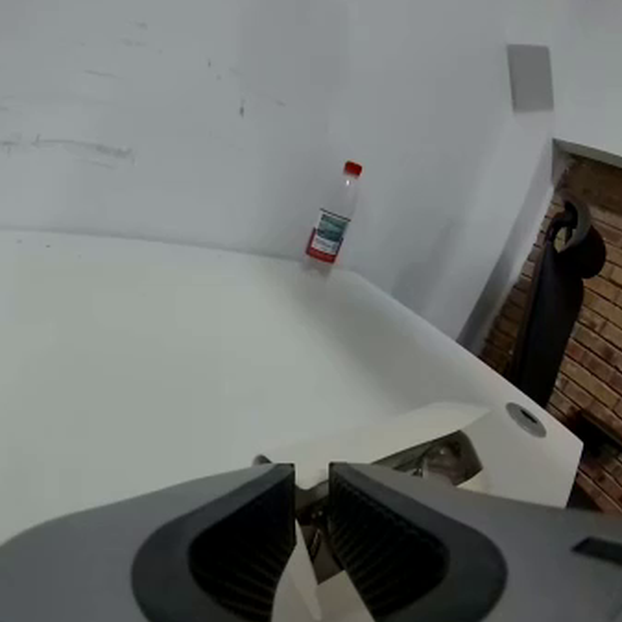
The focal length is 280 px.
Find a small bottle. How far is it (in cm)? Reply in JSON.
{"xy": [333, 224], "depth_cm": 51.4}
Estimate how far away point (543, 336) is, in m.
0.507
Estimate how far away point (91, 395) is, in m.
0.165
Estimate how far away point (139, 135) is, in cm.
36.4
